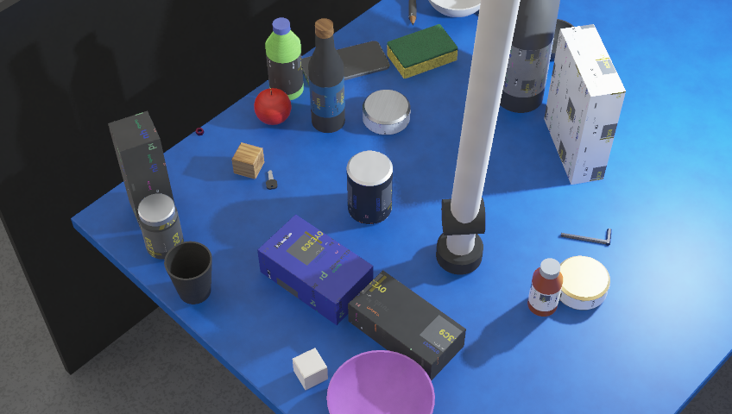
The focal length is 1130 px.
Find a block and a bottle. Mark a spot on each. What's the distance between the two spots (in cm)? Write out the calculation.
Block: pixel (310, 368), depth ~ 166.2 cm
Bottle: pixel (545, 288), depth ~ 170.4 cm
Offset in the image plane ~ 37.2 cm
Depth offset = 170.4 - 166.2 = 4.2 cm
Distance = sqrt(offset in the image plane**2 + depth offset**2) = sqrt(37.2**2 + 4.2**2) = 37.4 cm
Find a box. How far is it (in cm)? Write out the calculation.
Location: (140, 158)
Edge pixels: (122, 175), (165, 163)
Apparent size = sqrt((165 - 122)**2 + (175 - 163)**2) = 45 px
Actual size ~ 6.9 cm
Distance from the camera = focal length * actual size / apparent size = 1130 * 6.9 / 45 = 173.3 cm
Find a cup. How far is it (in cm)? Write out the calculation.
Location: (188, 266)
Edge pixels: (179, 243), (206, 298)
Apparent size = sqrt((206 - 179)**2 + (298 - 243)**2) = 61 px
Actual size ~ 9.6 cm
Distance from the camera = focal length * actual size / apparent size = 1130 * 9.6 / 61 = 177.8 cm
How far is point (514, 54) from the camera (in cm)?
192.2
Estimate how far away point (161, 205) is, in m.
1.77
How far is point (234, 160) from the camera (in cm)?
191.2
